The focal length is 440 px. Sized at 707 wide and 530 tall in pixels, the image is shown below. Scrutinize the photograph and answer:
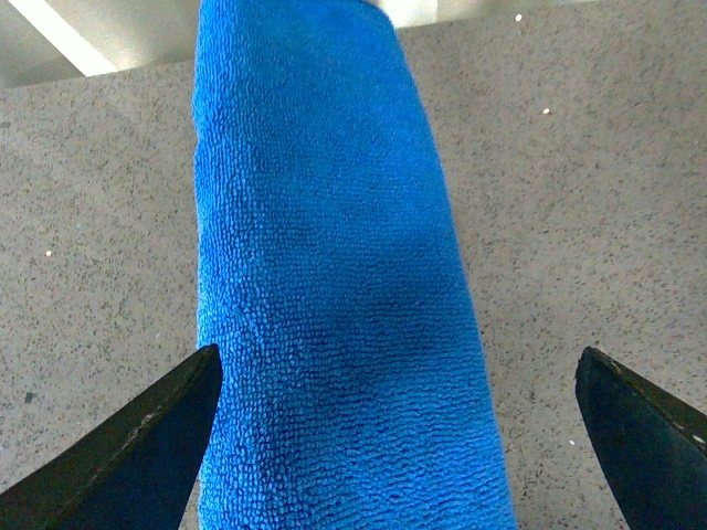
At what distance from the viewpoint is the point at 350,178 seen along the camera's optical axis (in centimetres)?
17.3

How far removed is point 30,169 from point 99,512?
1.381 ft

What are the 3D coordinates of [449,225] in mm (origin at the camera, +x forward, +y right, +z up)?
(190, 41, 20)

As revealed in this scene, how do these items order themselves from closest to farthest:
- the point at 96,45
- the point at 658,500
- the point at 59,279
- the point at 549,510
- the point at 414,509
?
the point at 658,500 < the point at 414,509 < the point at 549,510 < the point at 59,279 < the point at 96,45

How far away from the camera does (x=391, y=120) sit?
0.641ft

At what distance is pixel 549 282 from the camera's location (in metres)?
0.292

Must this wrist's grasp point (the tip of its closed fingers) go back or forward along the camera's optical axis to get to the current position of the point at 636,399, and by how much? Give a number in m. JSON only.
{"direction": "back", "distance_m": 0.020}

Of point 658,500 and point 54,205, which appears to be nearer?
point 658,500

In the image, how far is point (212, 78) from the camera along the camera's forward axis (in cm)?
17.5

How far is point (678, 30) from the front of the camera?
34.2 centimetres

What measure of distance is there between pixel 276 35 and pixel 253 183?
0.078 metres

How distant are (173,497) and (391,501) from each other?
7.5cm

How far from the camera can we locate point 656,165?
12.16 inches

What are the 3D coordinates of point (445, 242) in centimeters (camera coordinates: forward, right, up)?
(18.4, 3.8, 1.3)

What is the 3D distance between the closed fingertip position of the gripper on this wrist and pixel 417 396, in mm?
55

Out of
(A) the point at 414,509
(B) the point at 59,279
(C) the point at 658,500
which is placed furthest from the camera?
(B) the point at 59,279

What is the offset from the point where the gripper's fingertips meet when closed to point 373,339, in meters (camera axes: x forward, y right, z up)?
(0.051, -0.002, -0.002)

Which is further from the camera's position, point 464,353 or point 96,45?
point 96,45

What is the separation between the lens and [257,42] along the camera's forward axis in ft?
0.601

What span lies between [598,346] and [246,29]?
26.5cm

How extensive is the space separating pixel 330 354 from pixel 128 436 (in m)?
0.078

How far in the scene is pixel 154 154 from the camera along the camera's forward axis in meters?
0.367

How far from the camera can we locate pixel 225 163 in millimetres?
160

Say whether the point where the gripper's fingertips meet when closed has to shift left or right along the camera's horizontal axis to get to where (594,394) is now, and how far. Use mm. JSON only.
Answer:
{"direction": "right", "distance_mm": 43}

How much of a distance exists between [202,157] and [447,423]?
0.431 ft

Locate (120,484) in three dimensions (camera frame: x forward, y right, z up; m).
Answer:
(0.065, -0.035, -0.031)

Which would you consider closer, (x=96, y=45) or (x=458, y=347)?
(x=458, y=347)
